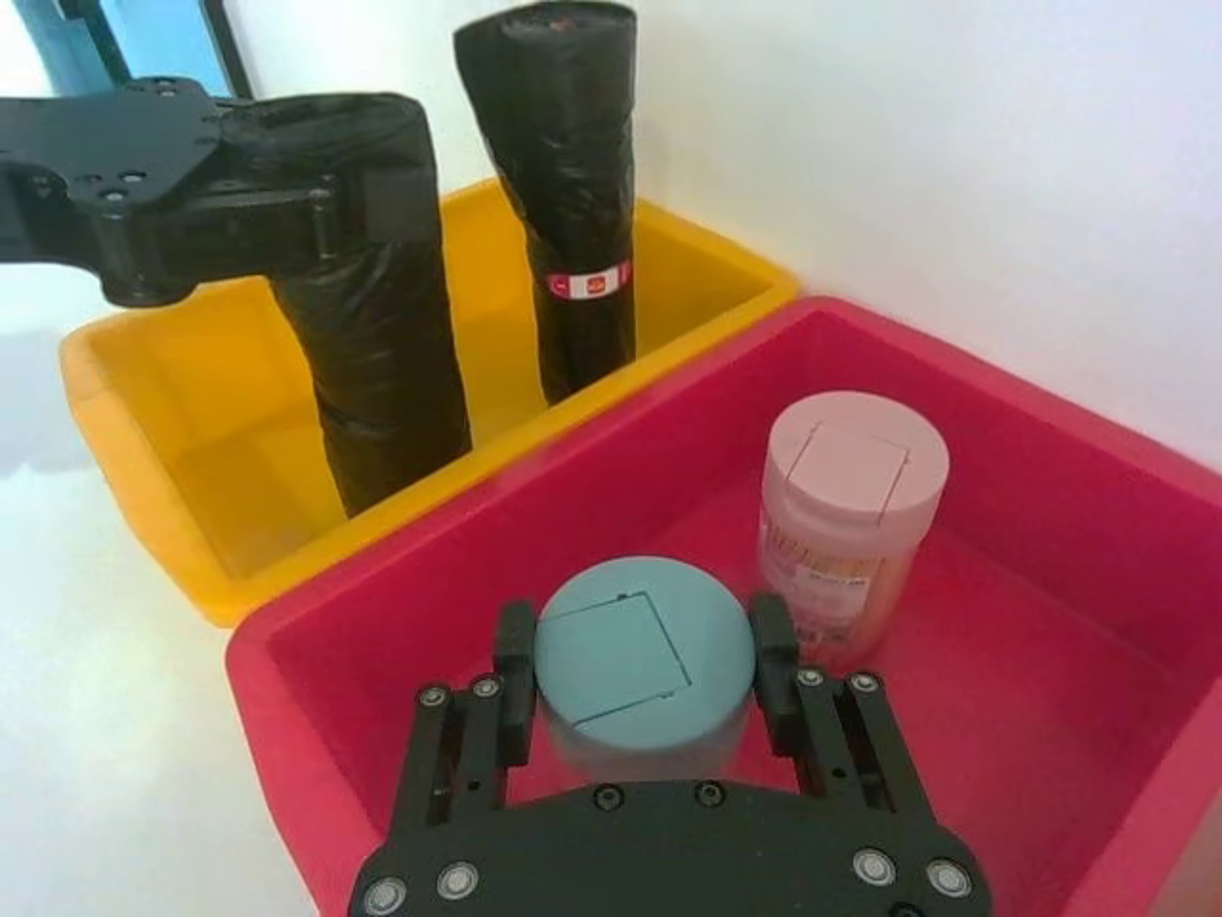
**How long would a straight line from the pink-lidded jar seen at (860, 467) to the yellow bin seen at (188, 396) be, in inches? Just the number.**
11.0

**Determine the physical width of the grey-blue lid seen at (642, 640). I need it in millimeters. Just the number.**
44

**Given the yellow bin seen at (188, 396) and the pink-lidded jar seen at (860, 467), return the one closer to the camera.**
pink-lidded jar

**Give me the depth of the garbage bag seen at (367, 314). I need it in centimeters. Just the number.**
21.7

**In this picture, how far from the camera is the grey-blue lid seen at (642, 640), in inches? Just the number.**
6.0

